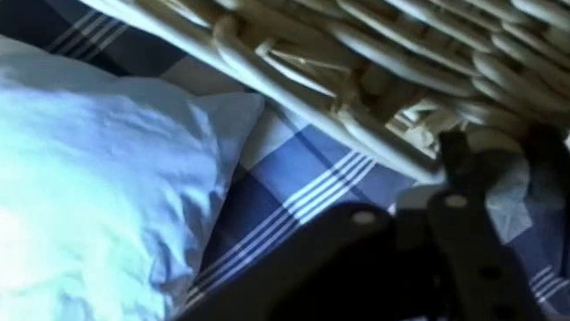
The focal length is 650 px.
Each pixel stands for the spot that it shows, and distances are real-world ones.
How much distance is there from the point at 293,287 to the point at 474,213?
0.04 meters

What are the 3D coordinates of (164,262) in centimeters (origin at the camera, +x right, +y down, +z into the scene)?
(-12.8, 11.0, 74.3)

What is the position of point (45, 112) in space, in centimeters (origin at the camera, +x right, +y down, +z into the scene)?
(-22.4, -4.7, 65.0)

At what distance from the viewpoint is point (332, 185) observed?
79.2 cm

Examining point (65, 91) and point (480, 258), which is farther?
point (65, 91)

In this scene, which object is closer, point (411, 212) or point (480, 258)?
point (480, 258)

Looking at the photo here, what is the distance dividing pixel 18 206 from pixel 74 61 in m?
0.15

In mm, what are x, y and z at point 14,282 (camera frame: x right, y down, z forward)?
(-280, 126, 742)

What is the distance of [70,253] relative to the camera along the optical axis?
28.67 inches

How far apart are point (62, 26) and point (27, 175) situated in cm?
15.6

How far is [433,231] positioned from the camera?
116 mm

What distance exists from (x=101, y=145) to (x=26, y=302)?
0.689ft

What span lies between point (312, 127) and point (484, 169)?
0.61 m

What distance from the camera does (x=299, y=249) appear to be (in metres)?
0.11

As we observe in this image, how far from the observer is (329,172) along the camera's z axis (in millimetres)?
784

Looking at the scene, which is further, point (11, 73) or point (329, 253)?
point (11, 73)

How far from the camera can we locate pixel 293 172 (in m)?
0.79

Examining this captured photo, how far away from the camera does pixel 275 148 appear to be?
2.543 feet

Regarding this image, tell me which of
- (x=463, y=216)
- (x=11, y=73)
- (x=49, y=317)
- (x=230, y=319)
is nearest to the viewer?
(x=230, y=319)

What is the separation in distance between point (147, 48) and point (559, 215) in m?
0.63

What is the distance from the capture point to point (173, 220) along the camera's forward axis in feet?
2.36

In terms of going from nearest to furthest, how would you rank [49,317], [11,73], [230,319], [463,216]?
[230,319] < [463,216] < [11,73] < [49,317]

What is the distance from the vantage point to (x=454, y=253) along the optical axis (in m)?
0.10
